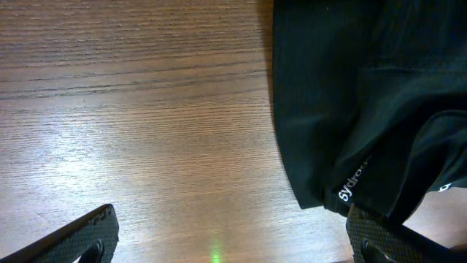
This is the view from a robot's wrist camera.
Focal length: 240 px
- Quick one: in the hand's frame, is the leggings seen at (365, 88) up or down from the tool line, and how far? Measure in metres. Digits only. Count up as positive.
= 0.035
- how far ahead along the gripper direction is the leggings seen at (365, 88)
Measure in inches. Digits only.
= 2.5
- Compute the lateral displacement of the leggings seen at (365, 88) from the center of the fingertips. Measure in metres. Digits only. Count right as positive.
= 0.078
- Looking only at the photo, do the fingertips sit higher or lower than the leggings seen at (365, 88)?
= lower
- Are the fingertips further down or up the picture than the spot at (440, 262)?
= up
